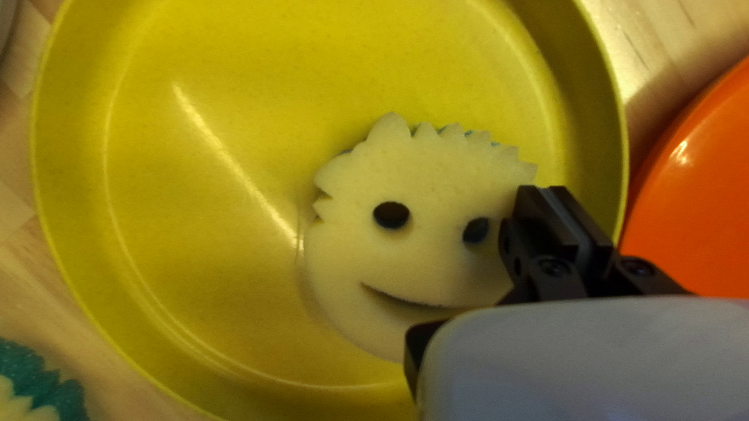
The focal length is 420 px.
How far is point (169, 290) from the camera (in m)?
0.207
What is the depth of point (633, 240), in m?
0.210
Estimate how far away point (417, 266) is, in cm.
16.9
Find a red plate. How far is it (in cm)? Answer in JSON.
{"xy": [701, 203], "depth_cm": 20.7}
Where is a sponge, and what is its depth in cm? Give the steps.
Pixel: (422, 264)
Edges: (386, 359), (435, 128)
Apparent size = √((435 - 386)² + (359 - 128)²) = 236 px
Real size ≈ 9.9 cm
Depth = focal length × real size / apparent size = 420 × 9.9 / 236 = 17.6 cm
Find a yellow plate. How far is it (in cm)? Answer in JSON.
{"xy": [195, 194], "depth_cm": 19.7}
